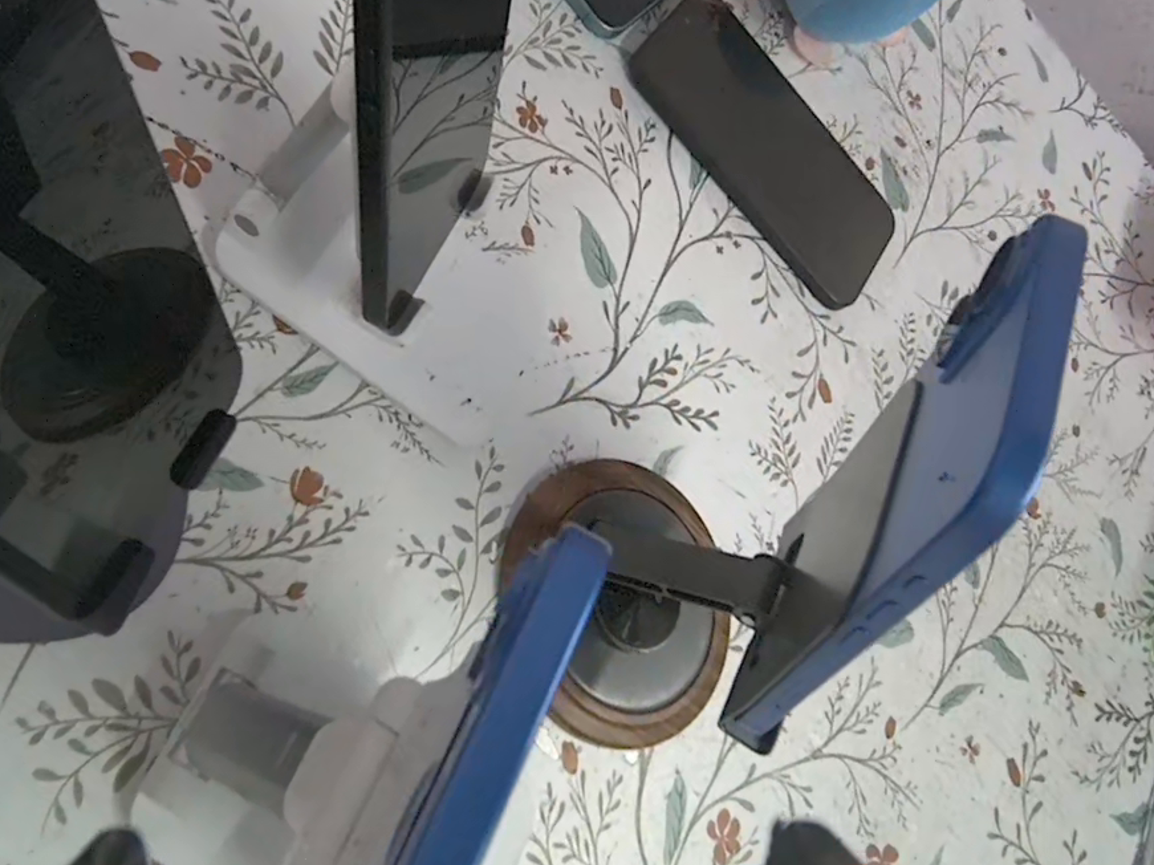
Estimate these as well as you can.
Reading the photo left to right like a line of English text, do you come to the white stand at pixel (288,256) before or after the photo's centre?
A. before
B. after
A. before
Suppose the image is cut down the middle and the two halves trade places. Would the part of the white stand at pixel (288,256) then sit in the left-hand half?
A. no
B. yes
A. no
